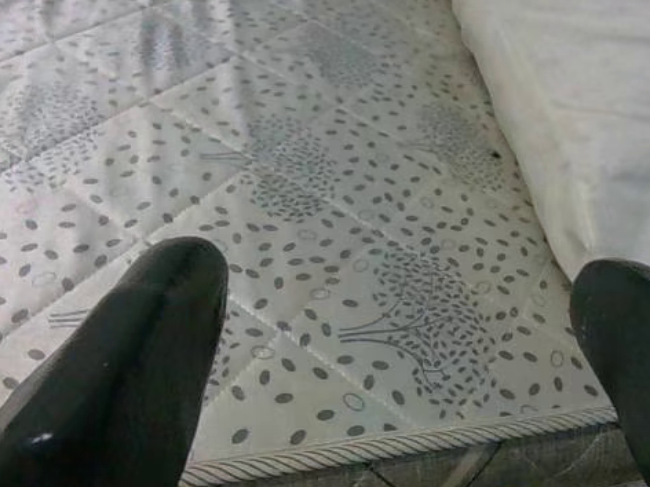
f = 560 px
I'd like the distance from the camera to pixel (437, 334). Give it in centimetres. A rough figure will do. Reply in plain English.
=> The range from the camera to pixel (437, 334) is 31 centimetres.
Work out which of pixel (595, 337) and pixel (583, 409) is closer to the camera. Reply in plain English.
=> In this photo, of pixel (595, 337) and pixel (583, 409), the one closer to the camera is pixel (595, 337).
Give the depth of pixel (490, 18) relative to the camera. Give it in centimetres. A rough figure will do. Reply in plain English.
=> In this image, the depth of pixel (490, 18) is roughly 44 centimetres.
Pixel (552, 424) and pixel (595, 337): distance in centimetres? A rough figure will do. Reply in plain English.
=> distance from pixel (552, 424) to pixel (595, 337) is roughly 23 centimetres
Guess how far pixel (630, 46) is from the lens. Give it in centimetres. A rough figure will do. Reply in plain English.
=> Pixel (630, 46) has a depth from the camera of 33 centimetres.
